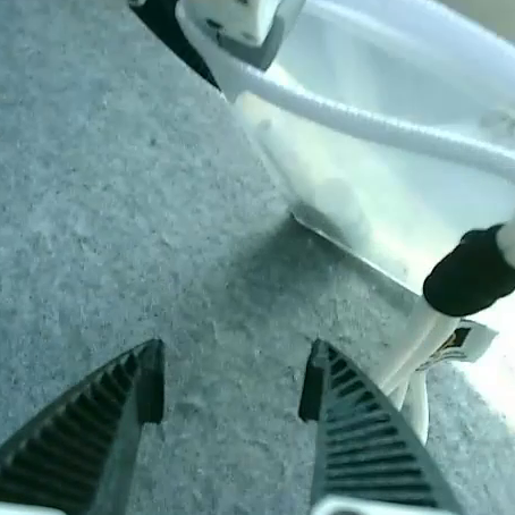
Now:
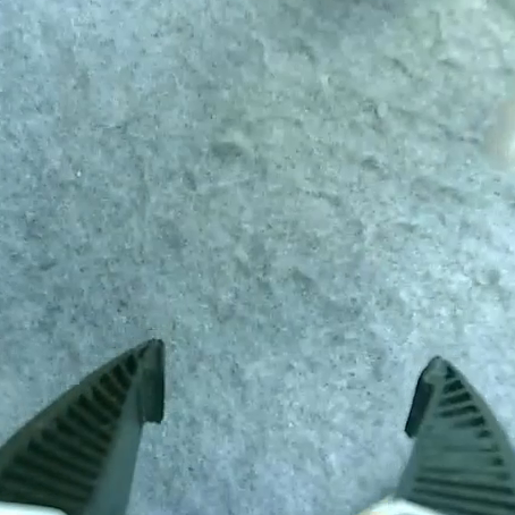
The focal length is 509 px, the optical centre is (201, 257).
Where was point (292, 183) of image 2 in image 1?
[234, 431]
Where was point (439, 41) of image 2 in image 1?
[336, 322]
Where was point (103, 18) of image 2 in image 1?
[106, 305]
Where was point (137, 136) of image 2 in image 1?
hidden
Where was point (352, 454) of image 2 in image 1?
out of view
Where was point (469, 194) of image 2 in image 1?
hidden
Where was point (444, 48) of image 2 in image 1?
[340, 327]
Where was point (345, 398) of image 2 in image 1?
out of view
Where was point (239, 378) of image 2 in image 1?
out of view
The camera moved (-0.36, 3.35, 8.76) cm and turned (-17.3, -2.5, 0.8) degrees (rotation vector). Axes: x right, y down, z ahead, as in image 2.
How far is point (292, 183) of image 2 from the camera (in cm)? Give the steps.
Match in image 1: (234, 431)
Lens distortion: small
Without the rotation = (234, 431) rotated by (17.3, 2.5, -0.8) degrees = (255, 271)
Shift in y = 271 - 183 = 88 px
Pixels from centre = 271 - 257 = 14 px
Depth = (focal length * move down - pixels from centre * move ahead) / shift = (509 * 3.35 - 14 * 8.76) / 88 = (1705.15 - 122.64) / 88 = 1582.51 / 88 = 18.0 cm
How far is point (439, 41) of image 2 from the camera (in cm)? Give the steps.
Match in image 1: (336, 322)
Lens distortion: small
Without the rotation = (336, 322) rotated by (17.3, 2.5, -0.8) degrees = (361, 165)
Shift in y = 165 - 41 = 124 px
Pixels from centre = 165 - 257 = -92 px
Depth = (focal length * move down - pixels from centre * move ahead) / shift = (509 * 3.35 - (-92) * 8.76) / 124 = (1705.15 - (-805.92)) / 124 = 2511.07 / 124 = 20.3 cm
